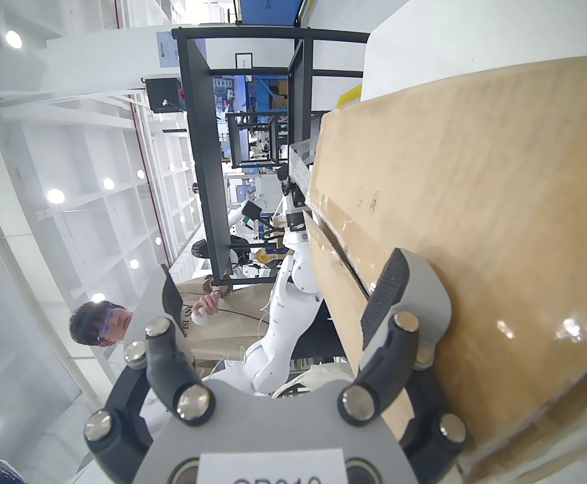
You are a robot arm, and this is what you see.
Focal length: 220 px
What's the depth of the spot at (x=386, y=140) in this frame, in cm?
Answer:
12.7cm
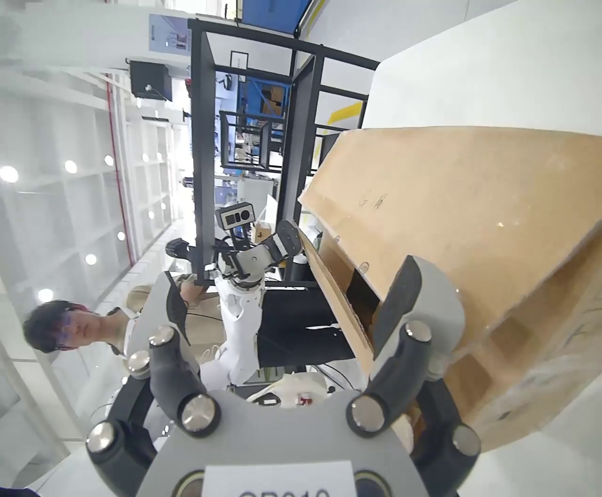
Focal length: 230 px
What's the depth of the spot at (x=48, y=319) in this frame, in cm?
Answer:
70.3cm
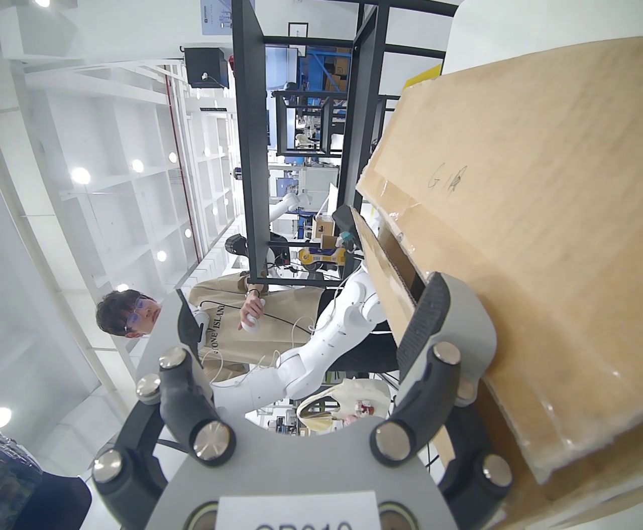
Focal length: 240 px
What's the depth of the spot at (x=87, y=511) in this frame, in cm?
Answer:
32.7cm
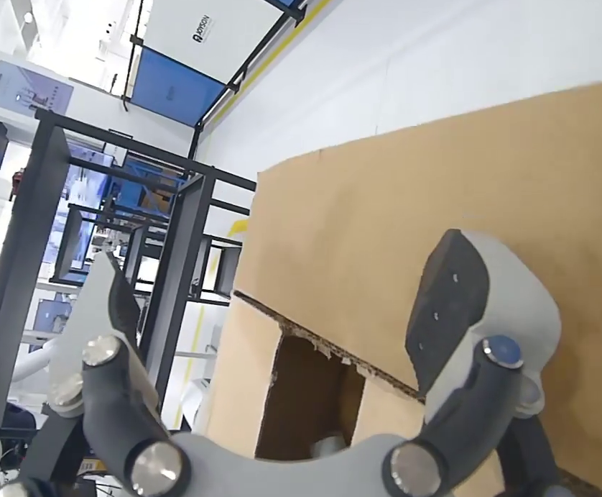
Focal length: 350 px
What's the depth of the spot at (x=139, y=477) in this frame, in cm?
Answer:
5.8cm
